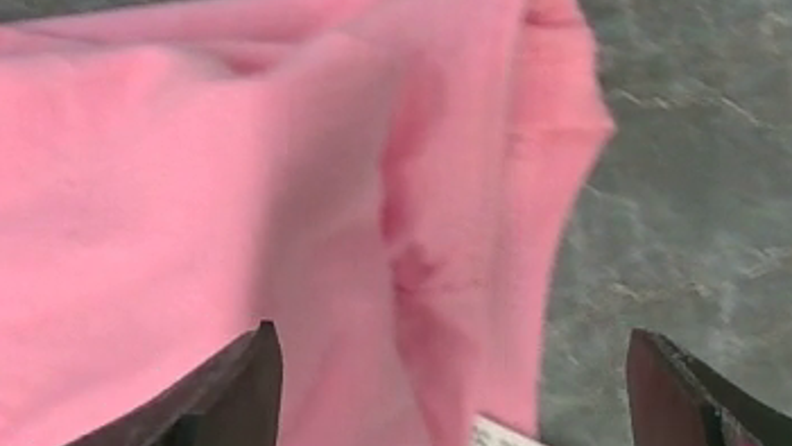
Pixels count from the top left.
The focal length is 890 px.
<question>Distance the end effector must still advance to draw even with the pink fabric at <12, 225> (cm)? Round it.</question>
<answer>About 3 centimetres</answer>
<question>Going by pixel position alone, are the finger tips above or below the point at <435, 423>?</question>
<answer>Above</answer>
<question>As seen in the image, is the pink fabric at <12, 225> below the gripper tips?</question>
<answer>No</answer>
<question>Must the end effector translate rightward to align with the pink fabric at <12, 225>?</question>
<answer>No</answer>
